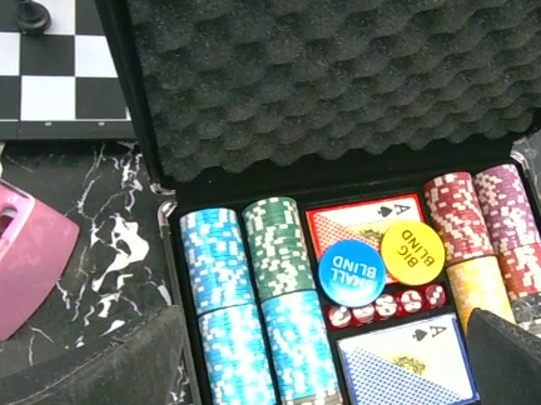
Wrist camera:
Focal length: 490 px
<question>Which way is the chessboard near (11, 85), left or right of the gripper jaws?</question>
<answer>left</answer>
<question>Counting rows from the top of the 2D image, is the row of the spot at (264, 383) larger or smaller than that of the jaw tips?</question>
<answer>larger</answer>
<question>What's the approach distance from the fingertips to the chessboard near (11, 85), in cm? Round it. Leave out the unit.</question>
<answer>24</answer>
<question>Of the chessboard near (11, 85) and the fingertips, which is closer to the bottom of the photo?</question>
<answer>the fingertips</answer>
